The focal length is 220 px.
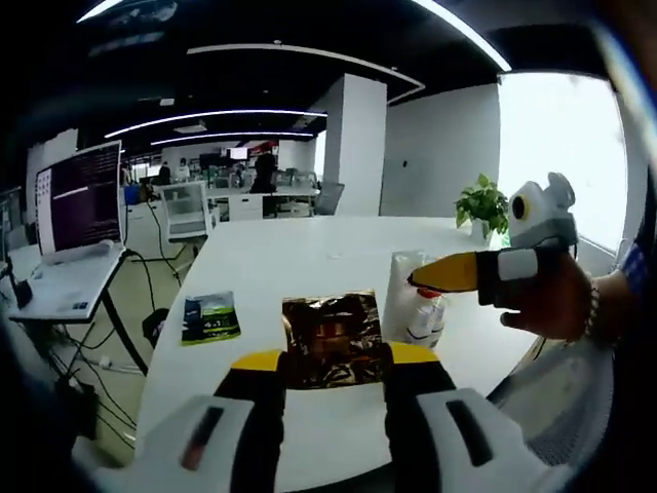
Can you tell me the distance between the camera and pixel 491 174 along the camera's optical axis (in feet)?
6.58

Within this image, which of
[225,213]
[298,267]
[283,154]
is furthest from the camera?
[283,154]

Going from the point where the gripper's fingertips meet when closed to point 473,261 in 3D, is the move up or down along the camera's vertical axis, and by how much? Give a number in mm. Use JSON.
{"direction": "up", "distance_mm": 40}

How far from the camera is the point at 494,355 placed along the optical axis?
11.23 inches

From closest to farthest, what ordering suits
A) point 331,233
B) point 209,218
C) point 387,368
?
point 387,368, point 331,233, point 209,218

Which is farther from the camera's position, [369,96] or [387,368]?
[369,96]

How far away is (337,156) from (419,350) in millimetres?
3130

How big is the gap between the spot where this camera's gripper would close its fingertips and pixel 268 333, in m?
0.28

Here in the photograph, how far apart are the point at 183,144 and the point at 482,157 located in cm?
661.6

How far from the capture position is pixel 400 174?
11.907ft

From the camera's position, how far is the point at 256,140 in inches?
200.65

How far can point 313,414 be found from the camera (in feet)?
0.71

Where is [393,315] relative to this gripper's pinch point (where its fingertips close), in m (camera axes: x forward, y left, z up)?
(0.152, -0.086, -0.043)

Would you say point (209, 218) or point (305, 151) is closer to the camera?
point (209, 218)

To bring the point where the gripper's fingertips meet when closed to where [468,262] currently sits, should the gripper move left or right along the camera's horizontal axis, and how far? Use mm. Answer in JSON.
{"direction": "right", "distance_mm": 98}

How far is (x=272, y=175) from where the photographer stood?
3.84 metres

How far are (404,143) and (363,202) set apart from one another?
1.51 metres

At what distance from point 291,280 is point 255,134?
5773mm

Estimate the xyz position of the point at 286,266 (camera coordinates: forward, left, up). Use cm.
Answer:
(62.7, 13.4, -5.8)

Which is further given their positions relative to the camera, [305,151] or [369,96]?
[305,151]

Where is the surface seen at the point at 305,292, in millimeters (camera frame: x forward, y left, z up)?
(500, 63, -107)

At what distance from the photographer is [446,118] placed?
8.302ft

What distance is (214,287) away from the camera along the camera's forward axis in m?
0.48

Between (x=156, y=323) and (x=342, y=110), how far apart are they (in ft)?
10.38

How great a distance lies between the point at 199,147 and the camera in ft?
15.11

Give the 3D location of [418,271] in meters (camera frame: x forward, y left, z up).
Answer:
(0.149, -0.063, -0.018)

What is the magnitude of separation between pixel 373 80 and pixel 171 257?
3816mm
